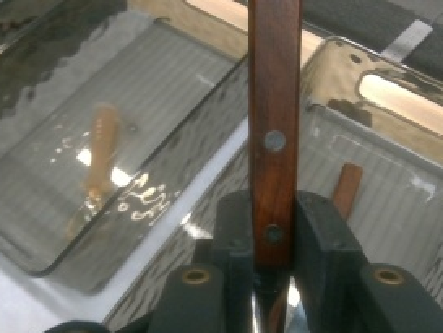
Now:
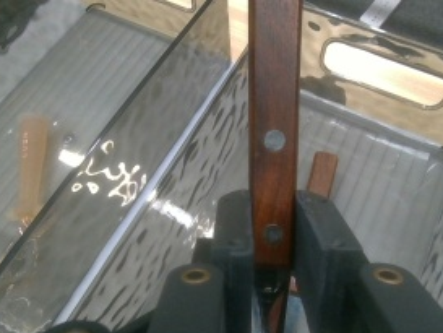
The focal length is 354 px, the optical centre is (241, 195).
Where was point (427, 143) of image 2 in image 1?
[439, 167]
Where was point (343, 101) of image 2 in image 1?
[369, 124]
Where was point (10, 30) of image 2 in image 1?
[95, 32]
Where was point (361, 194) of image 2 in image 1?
[378, 203]
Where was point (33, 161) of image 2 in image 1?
[102, 144]
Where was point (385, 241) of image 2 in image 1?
[396, 245]
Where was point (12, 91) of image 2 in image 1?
[85, 83]
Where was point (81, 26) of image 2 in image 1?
[149, 35]
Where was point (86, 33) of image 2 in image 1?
[152, 41]
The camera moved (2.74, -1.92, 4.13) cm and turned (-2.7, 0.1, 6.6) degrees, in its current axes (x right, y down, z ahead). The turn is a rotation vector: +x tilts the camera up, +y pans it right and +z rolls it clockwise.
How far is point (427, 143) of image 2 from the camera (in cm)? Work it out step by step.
In image 1: (439, 167)
Lens distortion: small
Without the rotation = (439, 167) rotated by (2.7, -0.1, -6.6) degrees = (434, 127)
Shift in y = 127 - 143 = -16 px
Pixels from centre = 127 - 195 = -68 px
Depth = (focal length × move down - pixels from centre × move ahead) / shift = (354 × (-1.92) - (-68) × 4.13) / (-16) = (-679.68 - (-280.84)) / (-16) = -398.84 / (-16) = 24.9 cm
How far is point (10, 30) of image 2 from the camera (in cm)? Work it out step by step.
In image 1: (95, 32)
Lens distortion: small
Without the rotation = (95, 32) rotated by (2.7, -0.1, -6.6) degrees = (72, 30)
Shift in x = 72 - 10 = 62 px
Pixels from centre = 72 - 241 = -169 px
Depth = (focal length × move right - pixels from centre × move ahead) / shift = (354 × 2.74 - (-169) × 4.13) / 62 = (969.96 - (-697.97)) / 62 = 1667.93 / 62 = 26.9 cm
